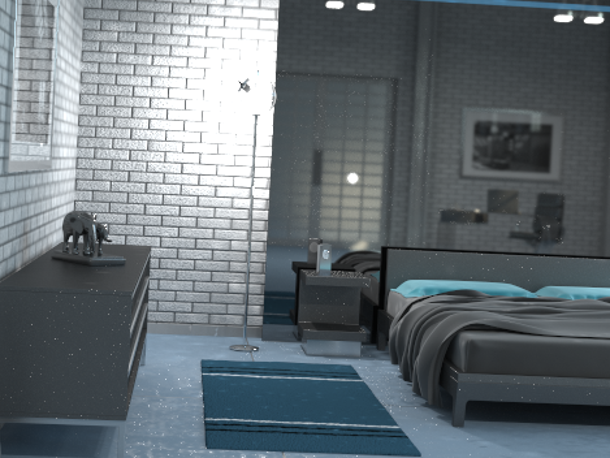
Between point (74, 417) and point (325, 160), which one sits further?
point (325, 160)

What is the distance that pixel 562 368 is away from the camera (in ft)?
18.2

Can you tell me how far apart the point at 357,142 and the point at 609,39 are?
1853 mm

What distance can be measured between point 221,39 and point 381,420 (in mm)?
3252

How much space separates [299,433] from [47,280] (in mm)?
1334

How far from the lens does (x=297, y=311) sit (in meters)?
7.73

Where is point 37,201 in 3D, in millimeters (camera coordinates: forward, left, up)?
(5764, 1351, 141)

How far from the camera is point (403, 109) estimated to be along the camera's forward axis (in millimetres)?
7724

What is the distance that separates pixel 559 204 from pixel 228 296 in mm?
2326

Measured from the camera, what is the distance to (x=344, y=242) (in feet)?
25.4

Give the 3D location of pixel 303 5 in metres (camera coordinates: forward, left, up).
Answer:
(7.61, 0.01, 1.48)

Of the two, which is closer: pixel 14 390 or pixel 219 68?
pixel 14 390

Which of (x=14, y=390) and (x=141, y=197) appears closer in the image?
(x=14, y=390)

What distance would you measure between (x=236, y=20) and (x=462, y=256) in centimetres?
219

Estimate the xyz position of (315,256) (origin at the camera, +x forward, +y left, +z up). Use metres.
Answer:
(7.72, -0.07, -0.18)

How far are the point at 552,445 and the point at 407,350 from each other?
1166 millimetres

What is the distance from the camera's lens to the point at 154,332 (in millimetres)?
7790

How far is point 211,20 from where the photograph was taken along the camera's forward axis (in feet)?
25.3

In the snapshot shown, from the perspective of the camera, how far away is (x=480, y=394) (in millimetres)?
5464

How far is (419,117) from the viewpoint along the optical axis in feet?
25.4

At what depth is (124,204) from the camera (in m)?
7.72
